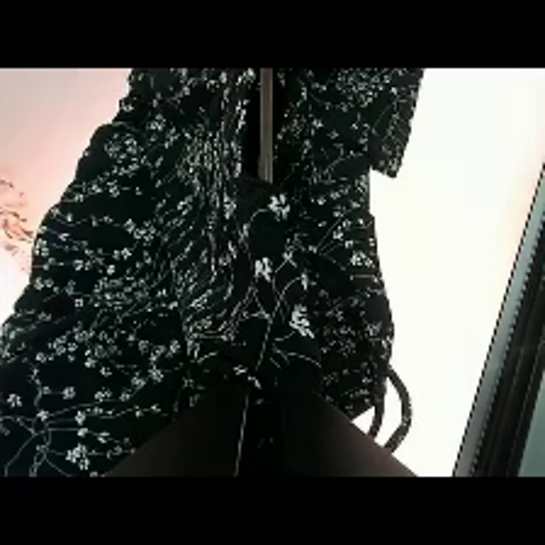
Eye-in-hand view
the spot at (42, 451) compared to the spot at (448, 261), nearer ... the spot at (42, 451)
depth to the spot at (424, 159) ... 52.7 centimeters
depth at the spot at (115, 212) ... 41.6 centimeters
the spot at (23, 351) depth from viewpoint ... 38.9 centimeters
